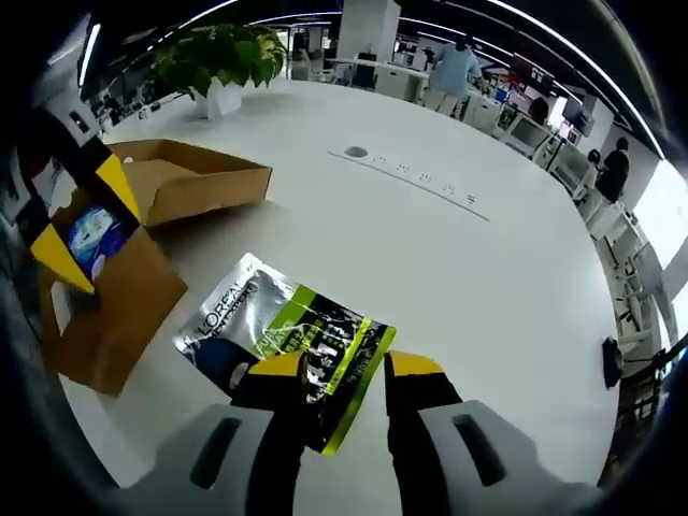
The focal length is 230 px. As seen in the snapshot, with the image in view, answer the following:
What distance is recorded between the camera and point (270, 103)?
545 mm

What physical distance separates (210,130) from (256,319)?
494 mm

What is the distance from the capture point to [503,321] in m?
0.198

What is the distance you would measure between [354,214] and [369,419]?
0.712ft

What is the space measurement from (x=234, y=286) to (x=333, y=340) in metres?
0.103

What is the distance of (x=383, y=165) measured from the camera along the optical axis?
1.152 feet

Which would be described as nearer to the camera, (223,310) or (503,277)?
(223,310)

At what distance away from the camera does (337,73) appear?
3.187 m

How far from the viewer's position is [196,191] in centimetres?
14.6

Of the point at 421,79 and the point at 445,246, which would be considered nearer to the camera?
the point at 445,246

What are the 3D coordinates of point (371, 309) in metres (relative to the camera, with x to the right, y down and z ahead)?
(0.023, 0.049, 0.197)

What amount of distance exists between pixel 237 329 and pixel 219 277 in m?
0.058

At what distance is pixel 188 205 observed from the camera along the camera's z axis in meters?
0.146

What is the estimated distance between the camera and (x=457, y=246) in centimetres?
25.6

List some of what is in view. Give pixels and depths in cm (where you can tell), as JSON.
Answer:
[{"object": "big white round table", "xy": [461, 280], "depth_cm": 22.6}, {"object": "brown cardboard shoe box", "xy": [113, 301]}, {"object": "potted plant", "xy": [215, 59]}, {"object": "flush socket strip", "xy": [414, 177], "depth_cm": 34.0}]

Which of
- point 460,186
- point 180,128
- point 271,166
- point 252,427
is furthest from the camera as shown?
point 180,128

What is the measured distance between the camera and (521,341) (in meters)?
0.183

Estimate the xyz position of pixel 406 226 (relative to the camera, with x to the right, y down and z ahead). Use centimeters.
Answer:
(7.5, -3.4, 26.6)
